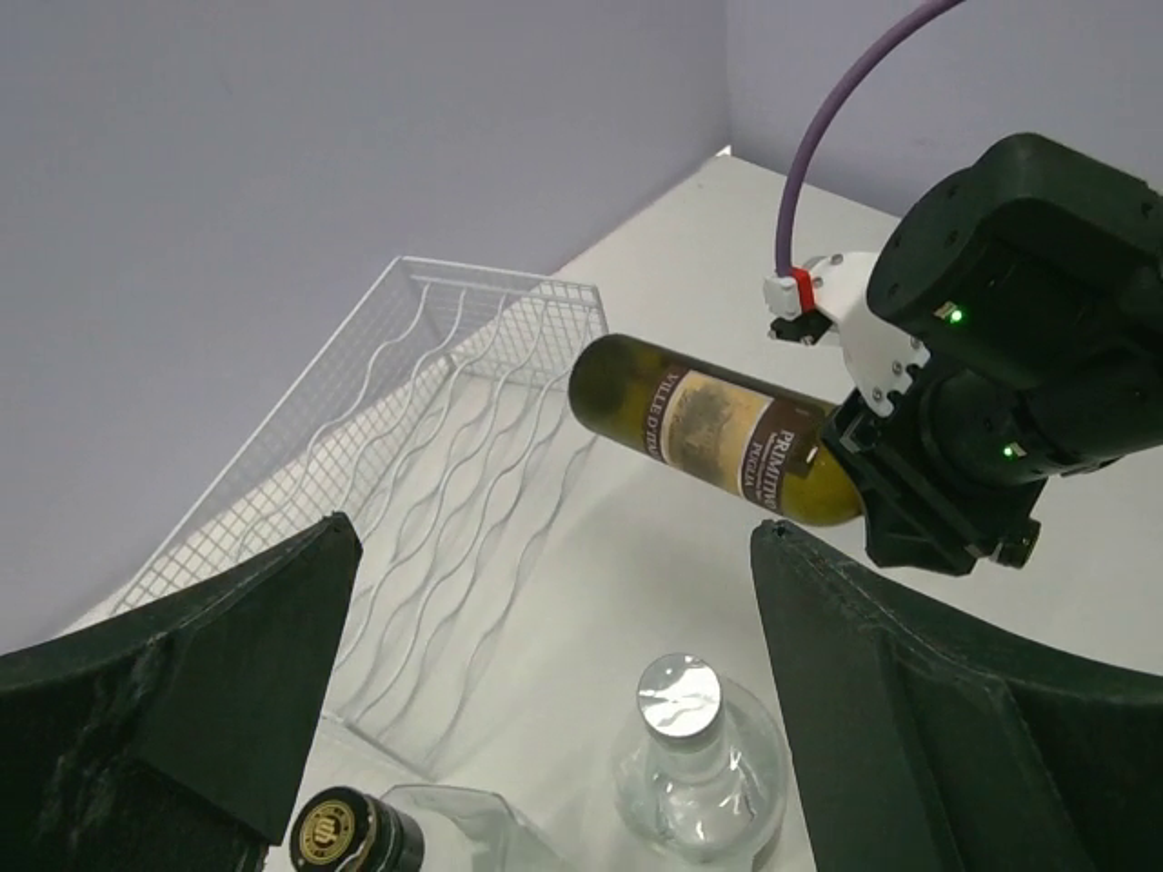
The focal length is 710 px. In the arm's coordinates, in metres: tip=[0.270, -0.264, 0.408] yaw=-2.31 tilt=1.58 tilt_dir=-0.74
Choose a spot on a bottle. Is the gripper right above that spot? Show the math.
Bottle: pixel (736, 431)
Spot straight below the gripper: (661, 811)
Error right in the image ≈ 0.060 m
Error up in the image ≈ 0.187 m
Image right, in the arm's axes = (cos(yaw), sin(yaw)) = (cos(-2.31), sin(-2.31)) = (-0.674, -0.739)
Image up, in the arm's axes = (-sin(yaw), cos(yaw)) = (0.739, -0.674)
Move = error right * image right + error up * image up = 0.060 * (-0.674, -0.739) + 0.187 * (0.739, -0.674) = (0.098, -0.170) m
New position = tip + move = (0.270, -0.264) + (0.098, -0.170) = (0.368, -0.434) m
Length of the move = sqrt(0.098^2 + (-0.170)^2) = 0.196 m
Lined up (within 0.02 m)? 0.196 >= 0.02, so no
